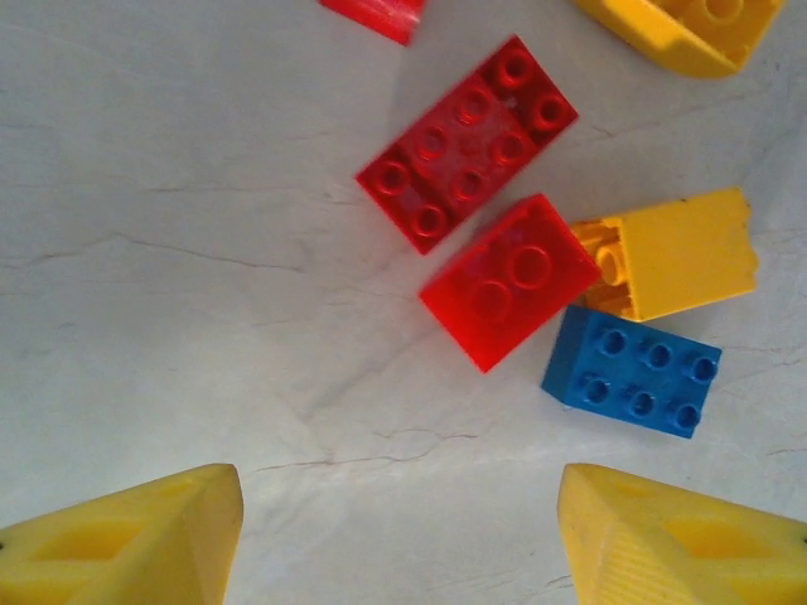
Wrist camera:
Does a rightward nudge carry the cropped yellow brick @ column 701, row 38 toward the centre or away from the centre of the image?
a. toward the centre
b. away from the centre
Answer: b
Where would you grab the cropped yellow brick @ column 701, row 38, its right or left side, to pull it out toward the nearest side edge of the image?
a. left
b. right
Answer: b
